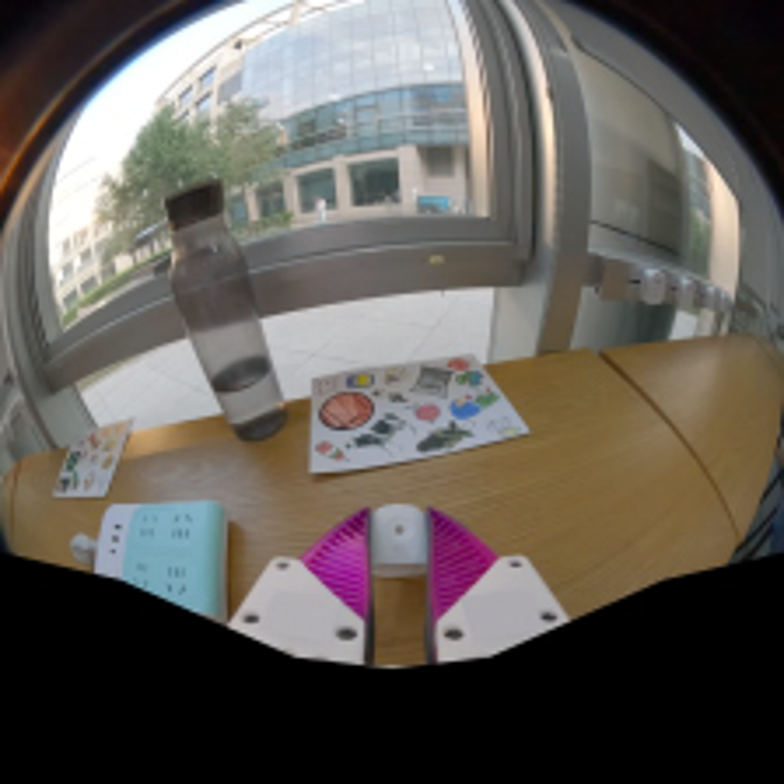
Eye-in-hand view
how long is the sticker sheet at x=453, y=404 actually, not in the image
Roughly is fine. It comes to about 8 in.
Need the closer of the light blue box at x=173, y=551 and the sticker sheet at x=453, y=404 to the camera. It looks like the light blue box is nearer.
